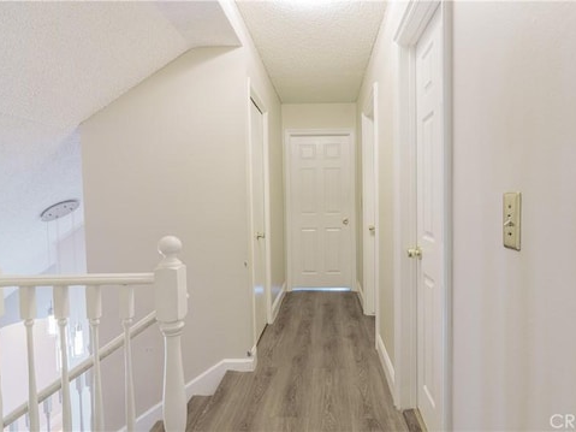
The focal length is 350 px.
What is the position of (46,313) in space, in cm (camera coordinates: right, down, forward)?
(-316, 129, 495)

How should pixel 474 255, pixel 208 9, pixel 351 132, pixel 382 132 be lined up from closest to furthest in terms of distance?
pixel 474 255 < pixel 208 9 < pixel 382 132 < pixel 351 132

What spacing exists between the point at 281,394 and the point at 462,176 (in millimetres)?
1771

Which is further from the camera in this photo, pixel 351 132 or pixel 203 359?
pixel 351 132

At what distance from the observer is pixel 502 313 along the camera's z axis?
82cm

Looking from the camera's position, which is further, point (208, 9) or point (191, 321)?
point (191, 321)

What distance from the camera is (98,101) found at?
2415 mm

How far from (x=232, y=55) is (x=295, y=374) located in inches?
87.2

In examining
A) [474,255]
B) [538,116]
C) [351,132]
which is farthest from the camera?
[351,132]

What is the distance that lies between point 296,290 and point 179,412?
315 centimetres

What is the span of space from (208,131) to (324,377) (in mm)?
1842

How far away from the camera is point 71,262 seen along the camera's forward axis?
4.69 m

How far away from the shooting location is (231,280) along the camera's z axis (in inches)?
97.5

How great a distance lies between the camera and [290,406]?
2.05 meters

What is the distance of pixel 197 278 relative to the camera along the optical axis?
249 cm

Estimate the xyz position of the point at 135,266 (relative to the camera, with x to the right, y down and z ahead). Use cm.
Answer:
(-105, 35, 255)

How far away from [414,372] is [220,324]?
132 centimetres

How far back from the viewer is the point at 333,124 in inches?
168

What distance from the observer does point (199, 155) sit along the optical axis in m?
2.47

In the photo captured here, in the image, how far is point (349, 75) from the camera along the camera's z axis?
3352 millimetres

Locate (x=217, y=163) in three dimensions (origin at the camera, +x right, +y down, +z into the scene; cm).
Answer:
(-48, -36, 246)

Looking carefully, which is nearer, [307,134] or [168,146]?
[168,146]

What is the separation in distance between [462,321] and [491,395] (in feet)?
0.75
